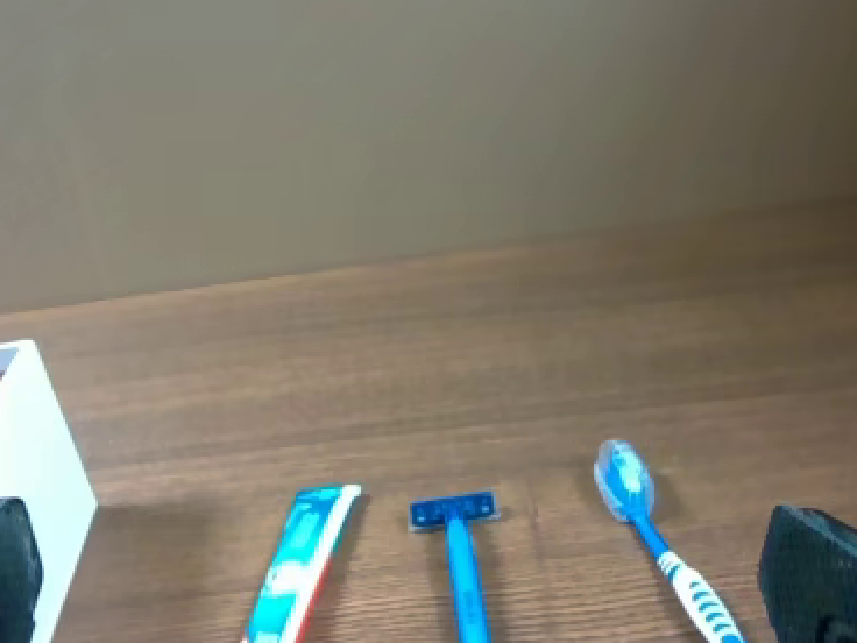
1. From the toothpaste tube near 320,506, is the gripper toward the left or right edge of the image?
Right.
2. From the camera's perspective, does the hand sit right or left of the blue razor near 450,511?
Left.
3. With respect to the blue toothbrush near 625,483, is the blue razor near 450,511 on the right or the left as seen in the photo?
Left.
4. Would the fingertips undershoot the blue toothbrush near 625,483 if the gripper advanced 10cm?
Yes.
5. Would a 11cm advance along the gripper axis leave the fingertips short of the level of the blue razor near 450,511?
Yes.
